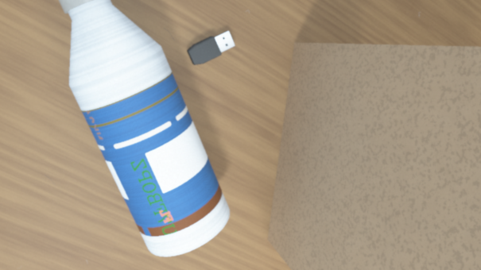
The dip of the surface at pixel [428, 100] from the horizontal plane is 90 deg.
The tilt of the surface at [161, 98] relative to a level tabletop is 33 deg.
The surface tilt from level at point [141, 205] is 43 deg.
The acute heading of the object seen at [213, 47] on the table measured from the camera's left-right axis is 24 deg.
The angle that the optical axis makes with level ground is 68 deg.
